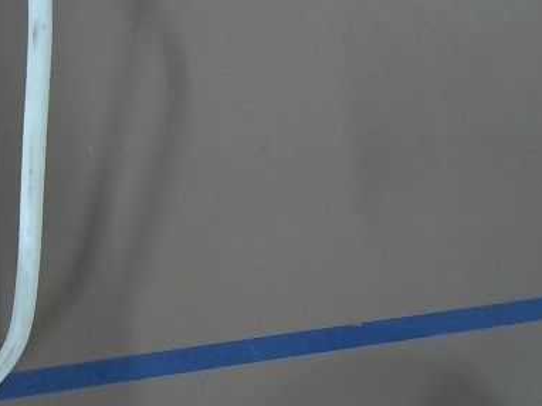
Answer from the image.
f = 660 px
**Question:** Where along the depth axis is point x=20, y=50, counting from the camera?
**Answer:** 0.26 m from the camera.

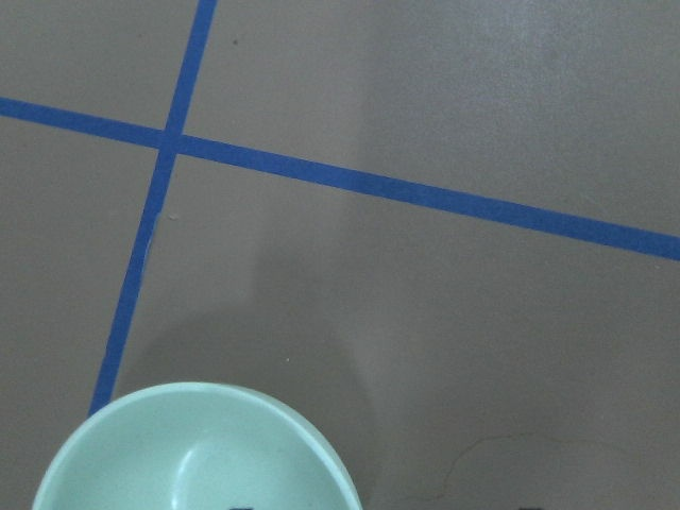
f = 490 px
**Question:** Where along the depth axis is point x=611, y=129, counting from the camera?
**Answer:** 0.22 m from the camera.

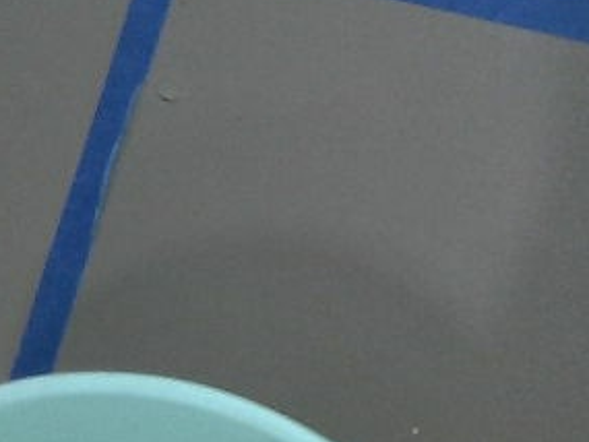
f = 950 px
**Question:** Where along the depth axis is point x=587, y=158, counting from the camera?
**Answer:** 0.19 m from the camera.

